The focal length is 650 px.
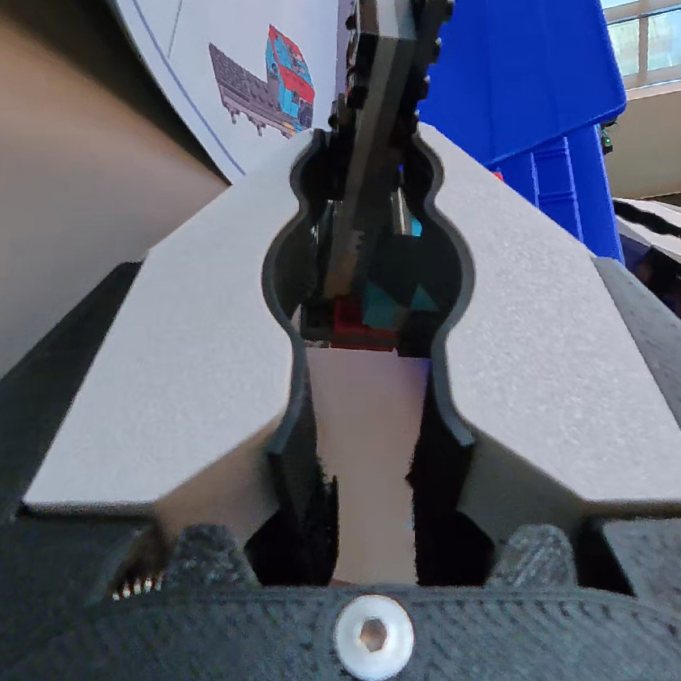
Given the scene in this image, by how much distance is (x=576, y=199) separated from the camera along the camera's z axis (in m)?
0.46

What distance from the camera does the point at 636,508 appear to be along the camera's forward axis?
6.7 centimetres

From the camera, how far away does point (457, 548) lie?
0.825ft

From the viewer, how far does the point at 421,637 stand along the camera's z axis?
0.186 feet

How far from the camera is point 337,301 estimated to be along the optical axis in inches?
5.79

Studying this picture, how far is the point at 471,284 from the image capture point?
0.294ft
